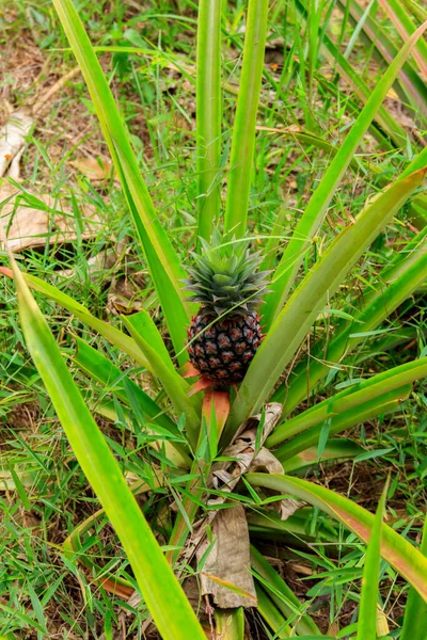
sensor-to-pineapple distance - 1.50m
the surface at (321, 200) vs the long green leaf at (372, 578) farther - the surface at (321, 200)
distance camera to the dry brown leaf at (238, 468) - 1.51m
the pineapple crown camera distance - 1.50m
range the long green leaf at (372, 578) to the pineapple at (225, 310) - 0.47m
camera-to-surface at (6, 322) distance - 1.75m
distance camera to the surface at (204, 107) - 1.65m
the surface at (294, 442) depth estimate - 1.59m
